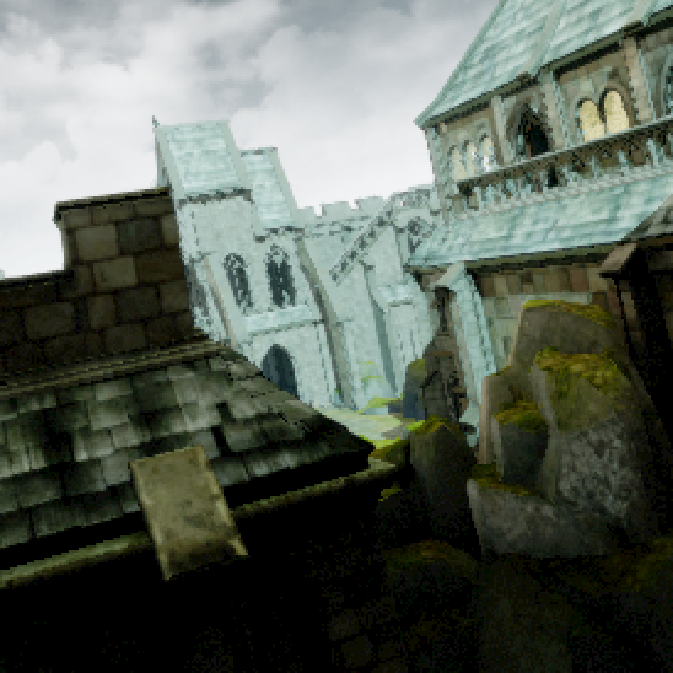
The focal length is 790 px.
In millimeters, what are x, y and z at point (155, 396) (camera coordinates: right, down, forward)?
(-2101, 657, 9017)

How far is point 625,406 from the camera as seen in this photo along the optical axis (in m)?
16.6

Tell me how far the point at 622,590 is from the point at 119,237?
11.6m

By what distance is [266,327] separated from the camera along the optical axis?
53.4 m

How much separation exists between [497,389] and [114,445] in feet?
42.2

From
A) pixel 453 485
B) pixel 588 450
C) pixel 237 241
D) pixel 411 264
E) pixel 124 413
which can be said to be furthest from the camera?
pixel 237 241

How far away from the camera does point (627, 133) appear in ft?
64.4

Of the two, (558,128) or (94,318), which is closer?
(94,318)

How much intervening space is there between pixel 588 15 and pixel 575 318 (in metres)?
10.5

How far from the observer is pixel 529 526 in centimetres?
1776

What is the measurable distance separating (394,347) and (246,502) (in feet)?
161

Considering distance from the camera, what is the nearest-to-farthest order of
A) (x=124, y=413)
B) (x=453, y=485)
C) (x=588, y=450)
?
(x=124, y=413), (x=588, y=450), (x=453, y=485)

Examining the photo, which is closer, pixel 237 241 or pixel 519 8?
pixel 519 8

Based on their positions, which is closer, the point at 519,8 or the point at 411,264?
the point at 519,8

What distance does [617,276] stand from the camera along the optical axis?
18734mm

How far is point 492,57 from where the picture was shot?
28.5 metres

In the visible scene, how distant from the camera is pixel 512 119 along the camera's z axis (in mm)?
26616

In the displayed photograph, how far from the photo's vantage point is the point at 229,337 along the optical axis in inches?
1972

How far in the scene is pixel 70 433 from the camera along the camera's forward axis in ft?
27.9

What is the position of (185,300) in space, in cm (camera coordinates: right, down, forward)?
(-189, -46, 958)

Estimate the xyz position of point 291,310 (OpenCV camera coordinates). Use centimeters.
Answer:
(-337, -200, 5483)

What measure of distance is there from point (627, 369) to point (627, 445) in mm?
2359

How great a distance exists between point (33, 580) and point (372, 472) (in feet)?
12.1
